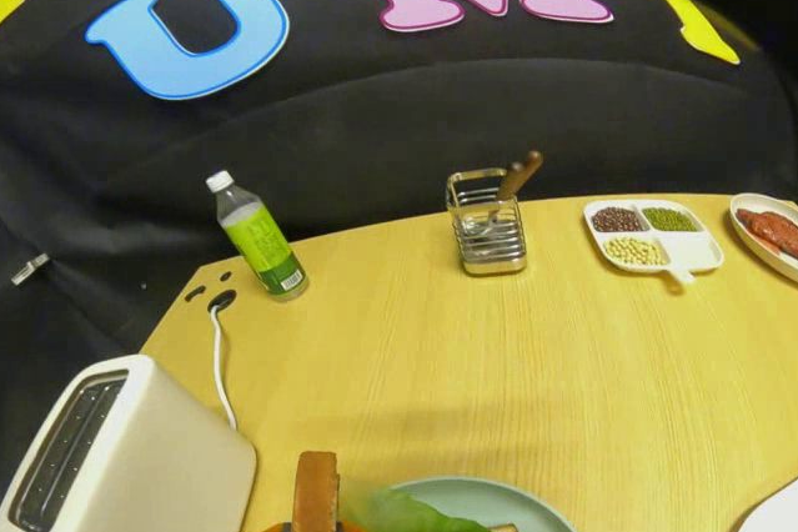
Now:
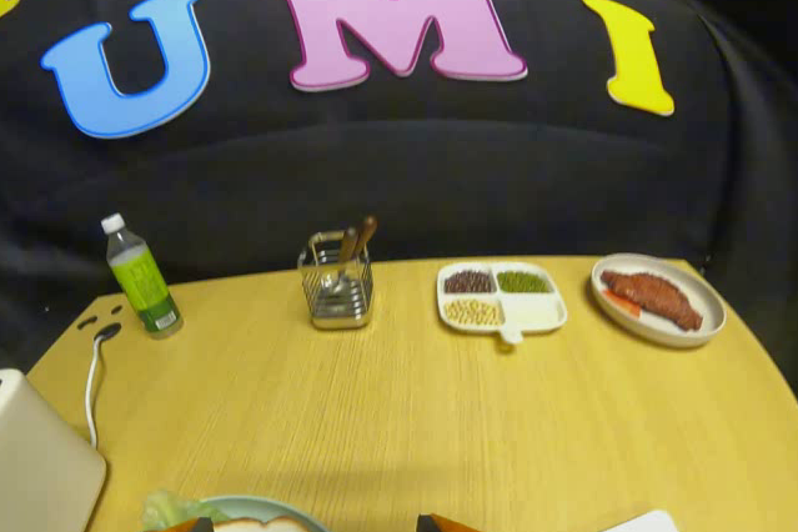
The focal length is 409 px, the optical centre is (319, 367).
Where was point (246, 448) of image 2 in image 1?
[427, 415]
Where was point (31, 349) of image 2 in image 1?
[135, 329]
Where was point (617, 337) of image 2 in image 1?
[767, 278]
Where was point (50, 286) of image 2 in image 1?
[146, 262]
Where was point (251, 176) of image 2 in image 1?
[359, 122]
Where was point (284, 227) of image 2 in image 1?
[401, 175]
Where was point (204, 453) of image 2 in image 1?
[375, 424]
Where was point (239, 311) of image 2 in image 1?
[372, 265]
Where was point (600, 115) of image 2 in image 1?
[685, 60]
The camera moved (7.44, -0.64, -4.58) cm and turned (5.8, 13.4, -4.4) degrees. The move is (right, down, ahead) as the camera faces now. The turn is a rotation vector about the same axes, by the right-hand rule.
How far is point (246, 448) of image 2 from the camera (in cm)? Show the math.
In image 1: (427, 415)
Lens distortion: too large to triangulate
Depth ≈ 37.3 cm
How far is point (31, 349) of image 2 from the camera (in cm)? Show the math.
In image 1: (135, 329)
Lens distortion: too large to triangulate
Depth ≈ 88.5 cm
